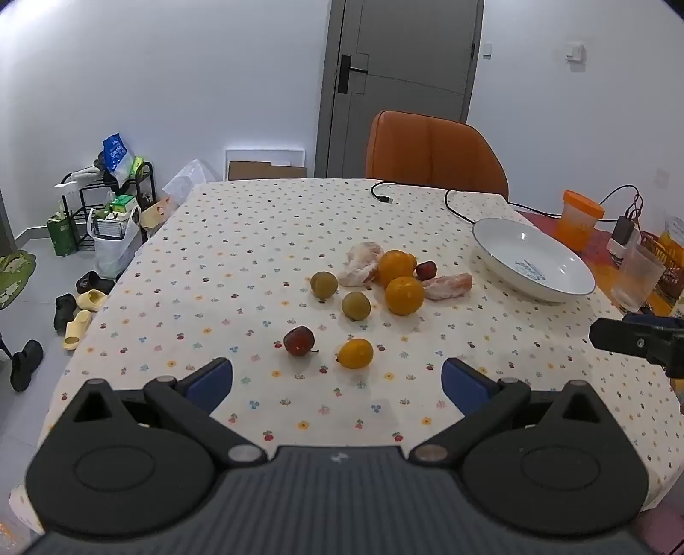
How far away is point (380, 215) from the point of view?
0.510 meters

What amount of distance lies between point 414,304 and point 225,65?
5.707ft

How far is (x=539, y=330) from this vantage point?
1.034 ft

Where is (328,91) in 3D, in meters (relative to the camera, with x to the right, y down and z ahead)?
(-0.057, -1.065, 1.511)

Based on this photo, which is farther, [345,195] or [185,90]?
[185,90]

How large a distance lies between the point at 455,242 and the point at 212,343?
37.3 centimetres

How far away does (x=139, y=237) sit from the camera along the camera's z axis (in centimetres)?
151.0

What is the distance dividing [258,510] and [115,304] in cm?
32.2

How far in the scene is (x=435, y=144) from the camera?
2.631 ft

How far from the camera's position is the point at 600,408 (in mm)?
62

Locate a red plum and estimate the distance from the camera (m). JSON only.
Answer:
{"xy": [298, 340], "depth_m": 0.248}

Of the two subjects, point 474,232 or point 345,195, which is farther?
point 345,195

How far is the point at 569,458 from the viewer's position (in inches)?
1.82

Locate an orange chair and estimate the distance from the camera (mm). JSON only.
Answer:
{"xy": [434, 150], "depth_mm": 806}

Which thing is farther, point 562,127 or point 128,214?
point 128,214

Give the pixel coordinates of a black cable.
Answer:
[446, 203]

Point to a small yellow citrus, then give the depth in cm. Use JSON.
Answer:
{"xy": [355, 353], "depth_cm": 24.7}

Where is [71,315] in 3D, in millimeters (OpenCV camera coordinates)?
(-1306, 148, 1137)

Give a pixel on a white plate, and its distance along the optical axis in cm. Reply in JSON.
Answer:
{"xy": [532, 259], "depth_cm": 44.6}

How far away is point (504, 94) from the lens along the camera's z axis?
1.268m

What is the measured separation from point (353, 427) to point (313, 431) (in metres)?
0.028

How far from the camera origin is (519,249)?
463 millimetres
